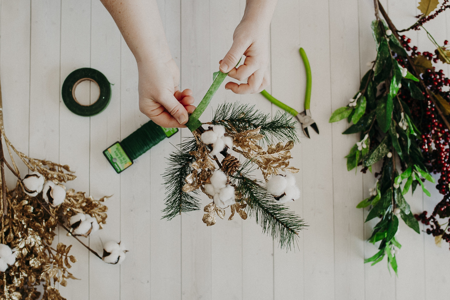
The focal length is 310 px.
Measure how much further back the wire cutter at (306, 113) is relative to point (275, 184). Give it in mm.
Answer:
About 247 mm
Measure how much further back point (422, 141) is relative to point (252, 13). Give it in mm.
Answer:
About 148 mm
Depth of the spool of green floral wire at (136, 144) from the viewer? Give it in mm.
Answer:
About 512 mm
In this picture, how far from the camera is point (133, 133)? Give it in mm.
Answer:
About 515 mm
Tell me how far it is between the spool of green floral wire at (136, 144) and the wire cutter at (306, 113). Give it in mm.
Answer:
About 292 mm
